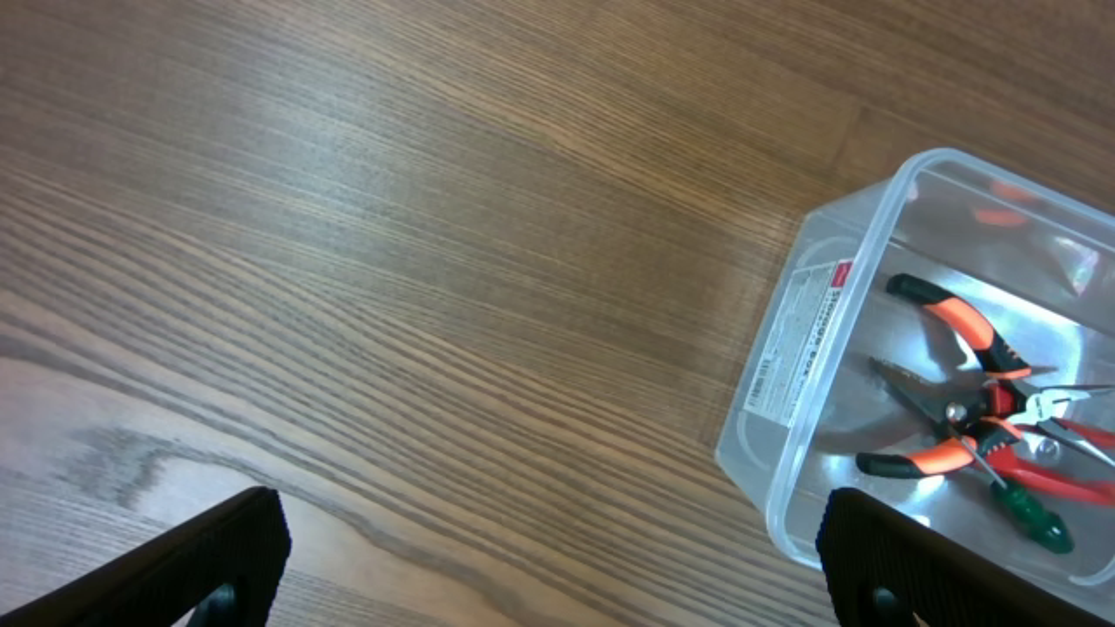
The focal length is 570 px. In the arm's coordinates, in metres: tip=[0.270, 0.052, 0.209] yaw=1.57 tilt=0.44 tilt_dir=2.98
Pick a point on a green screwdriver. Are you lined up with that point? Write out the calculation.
Green screwdriver: at (1042, 525)
Spot straight below the gripper: (525, 368)
Gap right in the image ≈ 0.301 m
Gap up in the image ≈ -0.091 m
Image right, in the arm's axes = (cos(yaw), sin(yaw)) = (cos(1.57), sin(1.57)) = (0.001, 1.000)
Image up, in the arm's axes = (-sin(yaw), cos(yaw)) = (-1.000, 0.001)
Move = gap right × image right + gap up × image up = 0.301 × (0.001, 1.000) + (-0.091) × (-1.000, 0.001) = (0.091, 0.301) m
Target = tip + move = (0.270, 0.052) + (0.091, 0.301) = (0.361, 0.353) m
Distance to move = √(0.091² + 0.301²) = 0.314 m
Lined up (within 0.02 m)? 0.314 ≥ 0.02, so no
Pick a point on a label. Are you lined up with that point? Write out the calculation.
Label: at (804, 319)
Spot straight below the gripper: (525, 368)
Gap right in the image ≈ 0.130 m
Gap up in the image ≈ 0.029 m
Image right, in the arm's axes = (cos(yaw), sin(yaw)) = (cos(1.57), sin(1.57)) = (0.001, 1.000)
Image up, in the arm's axes = (-sin(yaw), cos(yaw)) = (-1.000, 0.001)
Move = gap right × image right + gap up × image up = 0.130 × (0.001, 1.000) + 0.029 × (-1.000, 0.001) = (-0.029, 0.130) m
Target = tip + move = (0.270, 0.052) + (-0.029, 0.130) = (0.241, 0.182) m
Distance to move = √((-0.029)² + 0.130²) = 0.133 m
Lined up (within 0.02 m)? 0.133 ≥ 0.02, so no
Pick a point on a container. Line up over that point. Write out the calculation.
Container: at (950, 194)
Spot straight below the gripper: (525, 368)
Gap right in the image ≈ 0.196 m
Gap up in the image ≈ 0.088 m
Image right, in the arm's axes = (cos(yaw), sin(yaw)) = (cos(1.57), sin(1.57)) = (0.001, 1.000)
Image up, in the arm's axes = (-sin(yaw), cos(yaw)) = (-1.000, 0.001)
Move = gap right × image right + gap up × image up = 0.196 × (0.001, 1.000) + 0.088 × (-1.000, 0.001) = (-0.088, 0.196) m
Target = tip + move = (0.270, 0.052) + (-0.088, 0.196) = (0.182, 0.248) m
Distance to move = √((-0.088)² + 0.196²) = 0.215 m
Lined up before the move (within 0.02 m)? 0.215 ≥ 0.02, so no
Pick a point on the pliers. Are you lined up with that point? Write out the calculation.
Pliers: at (997, 411)
Spot straight below the gripper: (525, 368)
Gap right in the image ≈ 0.268 m
Gap up in the image ≈ -0.024 m
Image right, in the arm's axes = (cos(yaw), sin(yaw)) = (cos(1.57), sin(1.57)) = (0.001, 1.000)
Image up, in the arm's axes = (-sin(yaw), cos(yaw)) = (-1.000, 0.001)
Move = gap right × image right + gap up × image up = 0.268 × (0.001, 1.000) + (-0.024) × (-1.000, 0.001) = (0.024, 0.268) m
Target = tip + move = (0.270, 0.052) + (0.024, 0.268) = (0.294, 0.320) m
Distance to move = √(0.024² + 0.268²) = 0.269 m
Lined up (within 0.02 m)? 0.269 ≥ 0.02, so no
